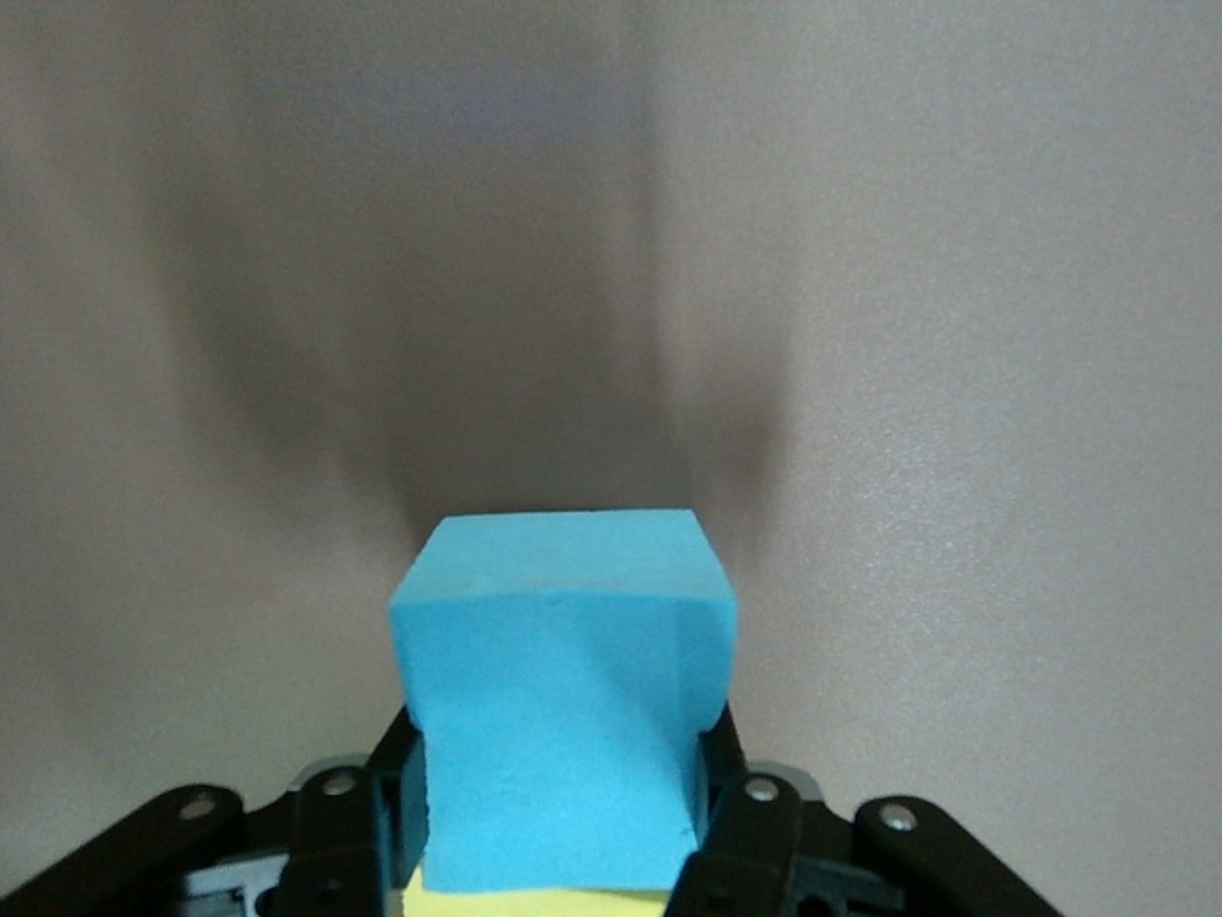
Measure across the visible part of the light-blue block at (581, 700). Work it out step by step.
Physical span: about 5.6 cm
Edge pixels: (406, 702), (725, 699)
Apparent span = sqrt((725 - 406)^2 + (702 - 699)^2) = 319 px
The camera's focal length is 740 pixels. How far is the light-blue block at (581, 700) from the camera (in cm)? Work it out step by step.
Distance from the camera = focal length * physical span / apparent span = 740 * 5.6 / 319 = 13.0 cm
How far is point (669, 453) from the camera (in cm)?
17.7
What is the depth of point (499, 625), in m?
0.126
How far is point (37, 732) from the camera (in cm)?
22.8
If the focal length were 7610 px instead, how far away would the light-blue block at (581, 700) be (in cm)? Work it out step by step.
Distance from the camera = focal length * physical span / apparent span = 7610 * 5.6 / 319 = 133.6 cm
